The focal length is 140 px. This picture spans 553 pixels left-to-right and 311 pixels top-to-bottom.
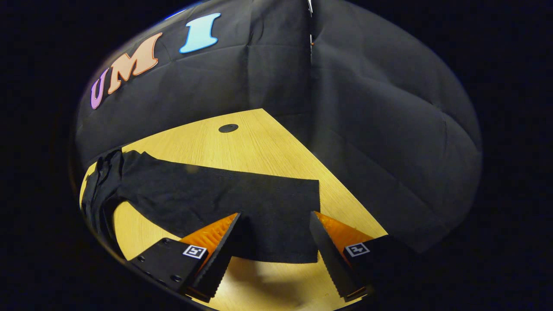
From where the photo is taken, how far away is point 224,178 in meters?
0.209

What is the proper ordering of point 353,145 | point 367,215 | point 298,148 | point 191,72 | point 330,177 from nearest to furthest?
point 367,215
point 330,177
point 298,148
point 191,72
point 353,145

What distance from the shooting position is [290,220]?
6.12 inches

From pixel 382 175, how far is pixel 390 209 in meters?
0.168

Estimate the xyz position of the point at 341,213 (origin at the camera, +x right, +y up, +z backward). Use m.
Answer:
(0.085, -0.063, -0.156)

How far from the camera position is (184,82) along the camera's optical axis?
0.363 metres

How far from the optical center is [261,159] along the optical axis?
0.245 metres

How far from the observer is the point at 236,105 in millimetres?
499

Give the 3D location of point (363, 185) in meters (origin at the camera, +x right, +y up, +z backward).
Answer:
(0.394, -0.084, -0.526)

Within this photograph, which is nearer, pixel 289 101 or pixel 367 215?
pixel 367 215

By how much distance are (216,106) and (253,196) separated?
1.553 ft

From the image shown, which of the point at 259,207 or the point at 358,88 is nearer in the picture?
the point at 259,207

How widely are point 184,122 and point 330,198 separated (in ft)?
1.929

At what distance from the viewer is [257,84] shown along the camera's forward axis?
0.464 meters

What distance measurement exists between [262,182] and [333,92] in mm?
544

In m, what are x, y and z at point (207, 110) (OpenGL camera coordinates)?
(-0.257, 0.261, -0.473)

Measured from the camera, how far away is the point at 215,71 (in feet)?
1.244

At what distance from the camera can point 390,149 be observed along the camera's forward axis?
1.189 feet

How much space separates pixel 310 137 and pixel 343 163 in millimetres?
241

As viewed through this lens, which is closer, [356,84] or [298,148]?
[298,148]

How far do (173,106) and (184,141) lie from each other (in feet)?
0.919

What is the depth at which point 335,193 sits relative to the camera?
0.181 meters

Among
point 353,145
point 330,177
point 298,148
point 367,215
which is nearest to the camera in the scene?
point 367,215
